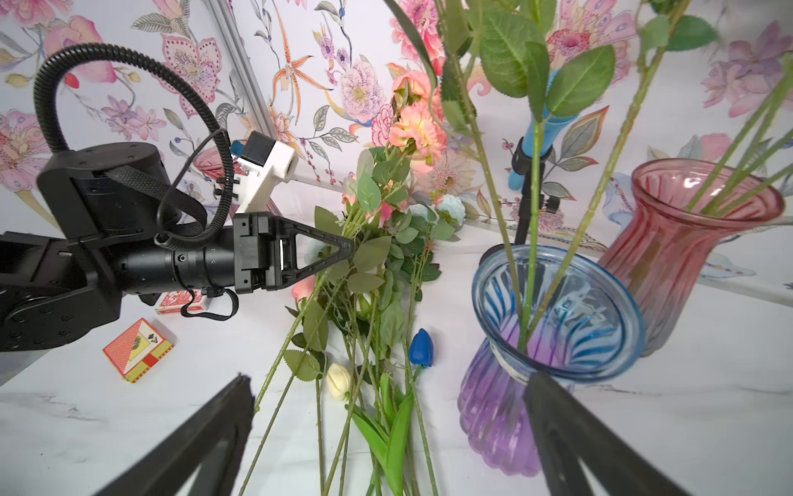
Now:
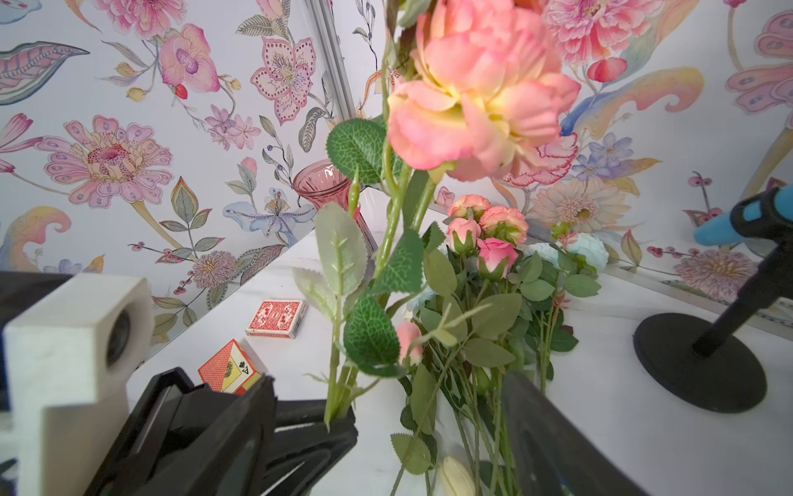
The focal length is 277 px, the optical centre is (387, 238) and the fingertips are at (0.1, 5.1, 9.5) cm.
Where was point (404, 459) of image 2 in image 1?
[295, 369]
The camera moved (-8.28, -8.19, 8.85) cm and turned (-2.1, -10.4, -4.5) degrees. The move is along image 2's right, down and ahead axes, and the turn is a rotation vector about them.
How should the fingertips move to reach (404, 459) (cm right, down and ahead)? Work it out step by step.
Match in image 1: (295, 369)
Lens distortion: small
Corrected for the turn = (295, 369) rotated by (2.1, 10.4, 4.5) degrees = (340, 346)
Parallax in y = 346 - 459 = -113 px
Pixels from centre = 346 - 238 = 108 px
Depth = (focal length * move down - pixels from centre * move ahead) / parallax = (277 * (-8.19) - 108 * 8.85) / (-113) = (-2268.63 - 955.8) / (-113) = -3224.43 / (-113) = 28.5 cm
Right of the camera ~ 1.8 cm
Down from the camera ~ 21.2 cm
From the fingertips = (right, down, depth) - fingertips = (1.8, 21.2, 28.5) - (0.1, 5.1, 9.5) = (1.7, 16.1, 19.0) cm
Between the fingers? no
